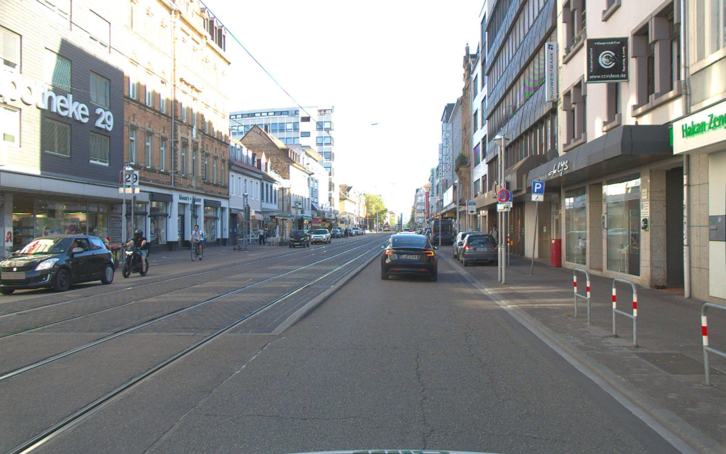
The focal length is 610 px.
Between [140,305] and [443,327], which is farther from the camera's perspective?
[140,305]

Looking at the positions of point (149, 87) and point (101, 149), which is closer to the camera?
point (101, 149)

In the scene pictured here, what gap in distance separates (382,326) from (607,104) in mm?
13136

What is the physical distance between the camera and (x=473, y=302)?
14.2 meters

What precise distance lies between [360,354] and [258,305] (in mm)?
5229

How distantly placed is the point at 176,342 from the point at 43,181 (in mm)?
20241

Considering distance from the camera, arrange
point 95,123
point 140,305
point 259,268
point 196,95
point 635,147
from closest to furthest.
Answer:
1. point 140,305
2. point 635,147
3. point 259,268
4. point 95,123
5. point 196,95

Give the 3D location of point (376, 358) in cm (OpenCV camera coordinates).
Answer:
(9, 161, 761)

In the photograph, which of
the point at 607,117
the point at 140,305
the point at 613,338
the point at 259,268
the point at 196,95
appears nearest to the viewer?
the point at 613,338

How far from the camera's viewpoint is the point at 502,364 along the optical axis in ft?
24.3

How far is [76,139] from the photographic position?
30.7 m

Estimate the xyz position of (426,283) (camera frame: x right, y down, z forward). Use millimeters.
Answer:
(1811, 1788, 19115)

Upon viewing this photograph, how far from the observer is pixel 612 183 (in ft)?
64.3

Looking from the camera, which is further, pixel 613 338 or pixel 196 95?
pixel 196 95

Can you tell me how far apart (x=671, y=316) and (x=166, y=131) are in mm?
37628

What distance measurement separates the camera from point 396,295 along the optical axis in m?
15.3

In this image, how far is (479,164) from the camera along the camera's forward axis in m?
55.0

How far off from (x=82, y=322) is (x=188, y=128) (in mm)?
37611

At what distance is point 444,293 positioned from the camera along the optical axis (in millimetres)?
16053

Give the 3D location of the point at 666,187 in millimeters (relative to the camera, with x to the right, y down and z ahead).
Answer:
(7775, -898, 15964)

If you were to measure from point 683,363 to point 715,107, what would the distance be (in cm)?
590

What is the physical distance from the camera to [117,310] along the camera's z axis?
12051 millimetres

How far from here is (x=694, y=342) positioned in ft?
28.4
